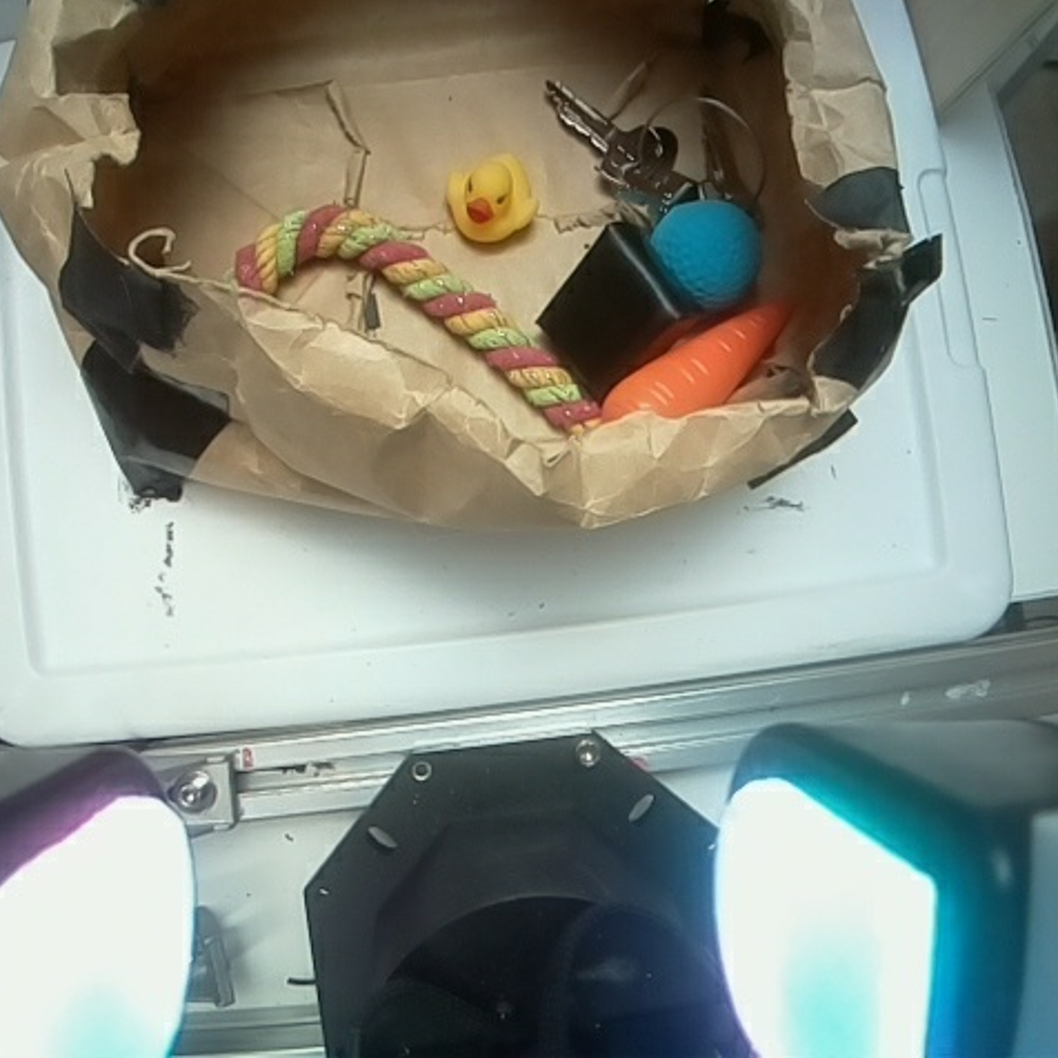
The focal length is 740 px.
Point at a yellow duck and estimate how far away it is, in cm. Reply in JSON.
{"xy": [494, 203], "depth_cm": 26.4}
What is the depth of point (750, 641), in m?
0.274
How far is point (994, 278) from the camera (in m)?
0.279
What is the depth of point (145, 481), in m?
0.282
